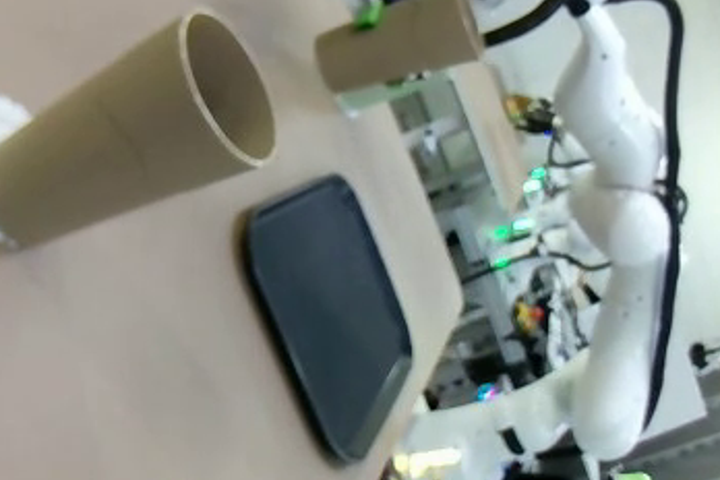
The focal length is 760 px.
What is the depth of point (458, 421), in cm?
121.6
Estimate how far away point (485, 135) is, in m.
2.600
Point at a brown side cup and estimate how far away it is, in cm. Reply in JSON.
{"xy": [172, 121], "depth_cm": 33.9}
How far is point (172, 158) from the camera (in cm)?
35.3
